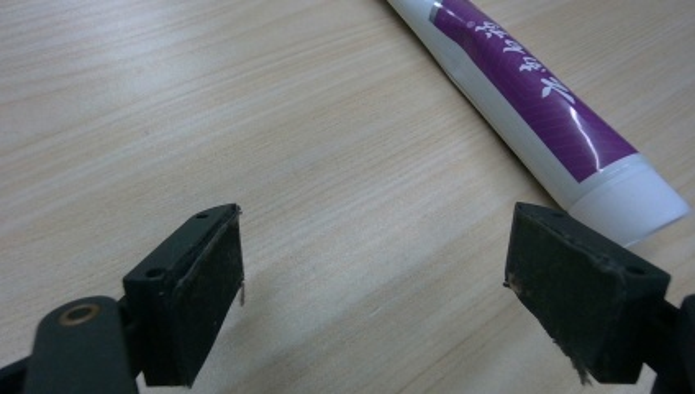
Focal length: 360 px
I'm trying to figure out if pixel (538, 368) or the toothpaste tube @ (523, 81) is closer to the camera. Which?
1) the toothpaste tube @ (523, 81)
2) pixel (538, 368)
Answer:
2) pixel (538, 368)
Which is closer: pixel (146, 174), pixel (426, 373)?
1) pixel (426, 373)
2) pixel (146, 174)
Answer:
1) pixel (426, 373)
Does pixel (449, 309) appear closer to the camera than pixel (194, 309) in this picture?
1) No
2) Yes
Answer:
1) No
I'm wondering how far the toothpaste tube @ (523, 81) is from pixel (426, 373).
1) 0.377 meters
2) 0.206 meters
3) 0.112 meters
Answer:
3) 0.112 meters
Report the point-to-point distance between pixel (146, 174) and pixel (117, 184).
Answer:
0.011 meters
